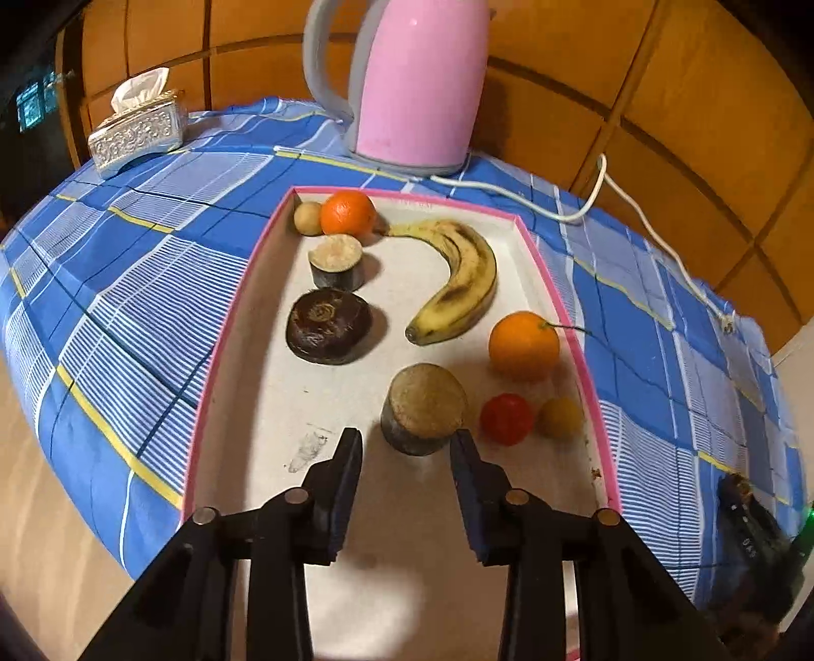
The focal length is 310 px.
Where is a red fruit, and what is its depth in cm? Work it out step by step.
Location: (505, 419)
Endpoints: (500, 444), (514, 393)
Span in the image = √((514 - 500)² + (444 - 393)²) = 53 px
Actual span ≈ 2.5 cm
Distance from the camera = focal length × actual span / span in the image = 310 × 2.5 / 53 = 14.6 cm
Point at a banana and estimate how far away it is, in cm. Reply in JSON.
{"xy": [458, 279], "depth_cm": 17.7}
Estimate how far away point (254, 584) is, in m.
0.042
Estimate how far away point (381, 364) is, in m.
0.165
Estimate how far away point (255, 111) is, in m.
0.391
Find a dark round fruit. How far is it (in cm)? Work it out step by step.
Location: (327, 333)
Endpoints: (288, 317), (368, 335)
Span in the image = √((368 - 288)² + (335 - 317)²) = 82 px
Actual span ≈ 4.1 cm
Distance from the camera = focal length × actual span / span in the image = 310 × 4.1 / 82 = 15.5 cm
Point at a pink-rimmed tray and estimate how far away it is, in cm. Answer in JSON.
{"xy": [239, 316], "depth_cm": 14.2}
